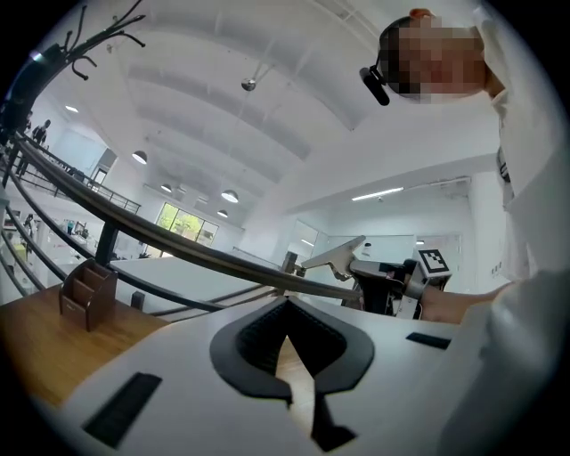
Input: How far is the spot at pixel 340,236 from me, looking through this camera in cm?
Output: 374
Input: how far away is the spot at pixel 201,155 from the camera in this shot
Use cm.
Output: 368
Input: Could you tell me how far apart the spot at pixel 287,217 and the spot at pixel 201,155 really are in cm?
Output: 355
Input: For this image, is the camera closer to the spot at pixel 224,288 or not, when compared with the spot at pixel 223,115?
Output: yes
Input: If I'm looking through this camera, how far away is the spot at pixel 306,214 in cm?
Output: 377
Input: camera distance: the spot at pixel 287,217 less than the spot at pixel 215,290?
Output: no
Input: For the log: distance between the spot at pixel 223,115 and the spot at pixel 224,288 in cm?
Output: 355
Input: Please determine how far apart the spot at pixel 340,236 and the spot at pixel 306,214 are. Use cm.
Output: 118
